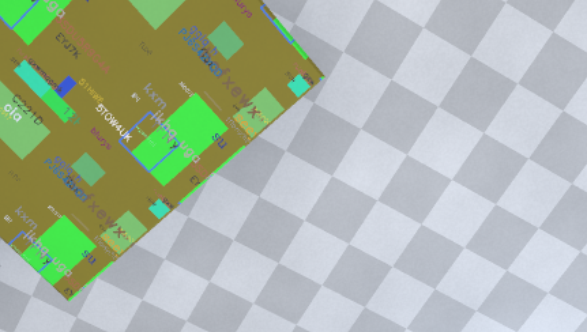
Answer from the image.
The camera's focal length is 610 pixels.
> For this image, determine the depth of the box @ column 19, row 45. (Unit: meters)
0.15 meters
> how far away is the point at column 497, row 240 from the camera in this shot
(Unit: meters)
0.20 meters
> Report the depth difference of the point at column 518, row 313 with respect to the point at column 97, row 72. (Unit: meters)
0.06 meters
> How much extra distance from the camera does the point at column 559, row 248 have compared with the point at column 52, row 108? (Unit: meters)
0.05 meters
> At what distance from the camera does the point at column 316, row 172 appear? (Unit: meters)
0.19 meters
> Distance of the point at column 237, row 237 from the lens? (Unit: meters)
0.20 meters
